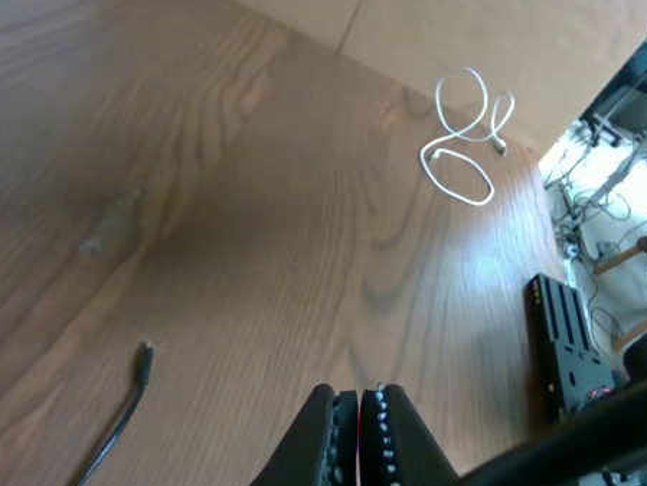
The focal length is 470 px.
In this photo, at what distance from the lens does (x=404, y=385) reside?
15.67 inches

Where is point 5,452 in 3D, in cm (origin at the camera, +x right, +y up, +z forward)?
(-18.0, -11.8, 27.6)

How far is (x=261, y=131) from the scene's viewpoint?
1.828 ft

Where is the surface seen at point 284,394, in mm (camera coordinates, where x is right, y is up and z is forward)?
(-29, -114, 356)

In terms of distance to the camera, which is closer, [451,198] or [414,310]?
[414,310]

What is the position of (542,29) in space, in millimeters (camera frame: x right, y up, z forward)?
(331, 322, 681)

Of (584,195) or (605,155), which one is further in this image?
(605,155)

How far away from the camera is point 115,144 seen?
461 millimetres

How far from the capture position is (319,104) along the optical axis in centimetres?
64.8

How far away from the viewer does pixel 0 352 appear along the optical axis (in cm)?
30.9

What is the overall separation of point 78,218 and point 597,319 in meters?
2.128

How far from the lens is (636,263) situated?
2366 millimetres

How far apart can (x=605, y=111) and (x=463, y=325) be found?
309.1 cm

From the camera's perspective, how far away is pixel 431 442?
6.8 cm

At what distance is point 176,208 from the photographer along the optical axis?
437 millimetres

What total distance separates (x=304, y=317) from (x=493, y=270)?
0.263 m

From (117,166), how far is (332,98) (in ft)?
1.084

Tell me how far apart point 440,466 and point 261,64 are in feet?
2.191

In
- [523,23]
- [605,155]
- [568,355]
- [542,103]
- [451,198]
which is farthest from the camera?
[605,155]

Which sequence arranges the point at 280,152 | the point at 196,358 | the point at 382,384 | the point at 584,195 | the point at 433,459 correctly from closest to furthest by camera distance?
the point at 433,459 → the point at 196,358 → the point at 382,384 → the point at 280,152 → the point at 584,195

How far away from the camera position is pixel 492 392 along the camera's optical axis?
0.426 meters

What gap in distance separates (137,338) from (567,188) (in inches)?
110.28

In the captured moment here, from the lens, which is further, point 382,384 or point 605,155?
point 605,155
